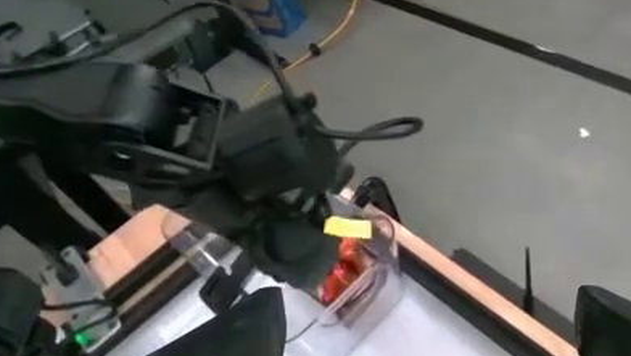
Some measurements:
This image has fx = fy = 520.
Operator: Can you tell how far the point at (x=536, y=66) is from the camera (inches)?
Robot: I'd estimate 79.5 inches.
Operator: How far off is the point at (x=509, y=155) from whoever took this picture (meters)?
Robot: Roughly 1.762 meters.
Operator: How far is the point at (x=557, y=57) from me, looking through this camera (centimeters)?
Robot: Estimated at 201.5 centimeters.
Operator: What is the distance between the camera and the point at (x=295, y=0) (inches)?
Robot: Around 109.4 inches.
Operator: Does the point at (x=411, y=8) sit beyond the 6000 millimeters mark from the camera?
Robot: no
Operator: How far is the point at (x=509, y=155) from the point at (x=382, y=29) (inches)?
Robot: 42.0 inches or so.
